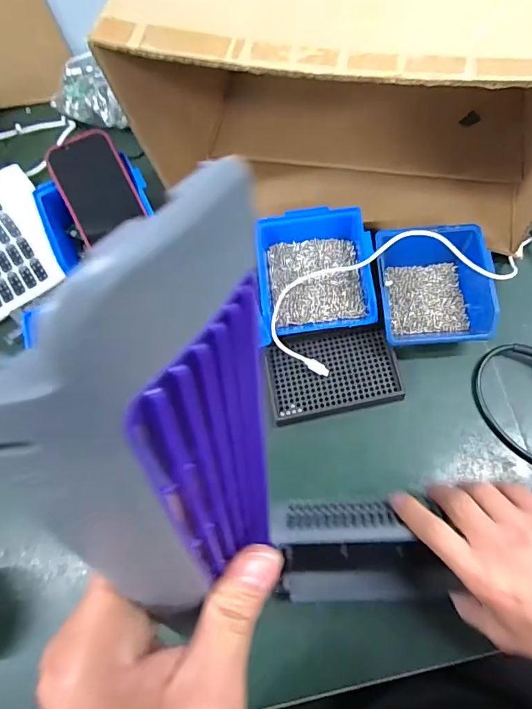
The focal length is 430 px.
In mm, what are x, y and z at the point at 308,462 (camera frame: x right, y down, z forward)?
(45, 105, 425)

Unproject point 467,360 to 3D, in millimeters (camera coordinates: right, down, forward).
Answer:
(215, 6, 436)

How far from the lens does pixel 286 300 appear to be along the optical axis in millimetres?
487

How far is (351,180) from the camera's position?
0.566 metres

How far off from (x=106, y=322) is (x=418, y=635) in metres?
0.399

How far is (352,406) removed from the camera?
441mm

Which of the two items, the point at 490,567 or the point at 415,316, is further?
the point at 415,316

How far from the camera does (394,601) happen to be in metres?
0.361

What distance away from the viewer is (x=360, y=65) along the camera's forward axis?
328mm

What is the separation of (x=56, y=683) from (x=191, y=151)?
1.588 ft

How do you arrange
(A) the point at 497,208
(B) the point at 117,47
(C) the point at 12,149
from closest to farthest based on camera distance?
(B) the point at 117,47, (A) the point at 497,208, (C) the point at 12,149

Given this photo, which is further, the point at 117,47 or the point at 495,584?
the point at 117,47

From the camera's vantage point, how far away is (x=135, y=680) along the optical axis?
17.0cm

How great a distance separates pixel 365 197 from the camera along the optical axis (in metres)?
0.543

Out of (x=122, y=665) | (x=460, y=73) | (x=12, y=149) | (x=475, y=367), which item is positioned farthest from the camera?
(x=12, y=149)

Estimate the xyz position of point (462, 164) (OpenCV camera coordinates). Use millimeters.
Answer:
(267, -255, 553)

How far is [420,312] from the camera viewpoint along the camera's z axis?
1.518 ft

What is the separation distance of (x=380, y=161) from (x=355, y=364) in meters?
0.314

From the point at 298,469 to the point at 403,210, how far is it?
1.111ft

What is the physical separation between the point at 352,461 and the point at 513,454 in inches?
6.32

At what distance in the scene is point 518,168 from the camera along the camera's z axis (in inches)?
20.31

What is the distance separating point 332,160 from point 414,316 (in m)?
0.266

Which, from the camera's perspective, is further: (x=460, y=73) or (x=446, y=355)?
(x=446, y=355)
